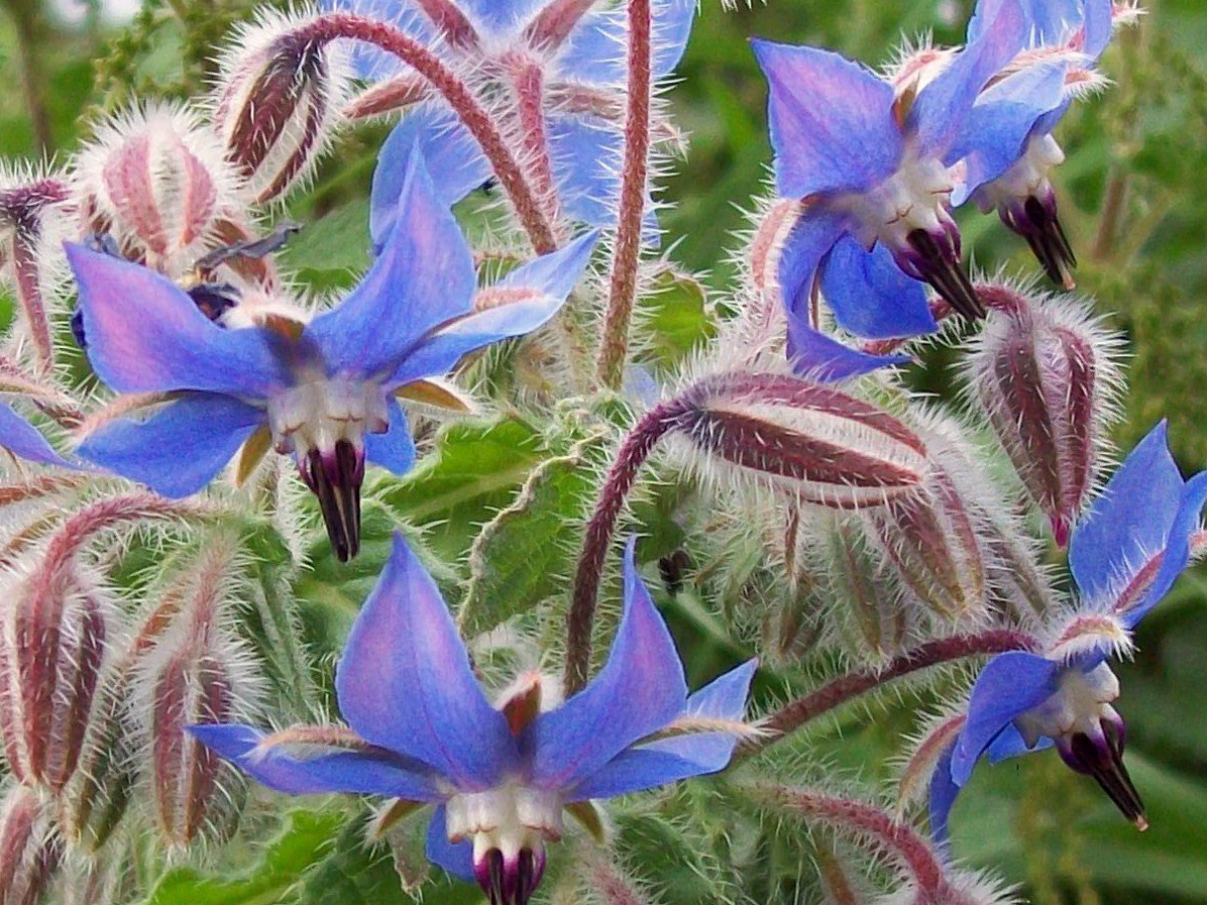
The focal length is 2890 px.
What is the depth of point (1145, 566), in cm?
14.4
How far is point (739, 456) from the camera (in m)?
0.137
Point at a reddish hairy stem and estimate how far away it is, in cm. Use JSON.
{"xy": [629, 194], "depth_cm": 14.6}
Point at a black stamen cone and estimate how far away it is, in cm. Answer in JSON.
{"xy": [338, 494], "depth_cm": 13.1}
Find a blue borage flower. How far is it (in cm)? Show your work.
Location: (497, 743)
Opposite edges: (200, 738), (745, 733)
Size in the image = √((745 - 200)² + (738 - 733)²) = 545 px
Actual size ≈ 2.4 cm
Depth = focal length · actual size / size in the image = 2890 · 2.4 / 545 = 12.7 cm
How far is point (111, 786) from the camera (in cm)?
14.4
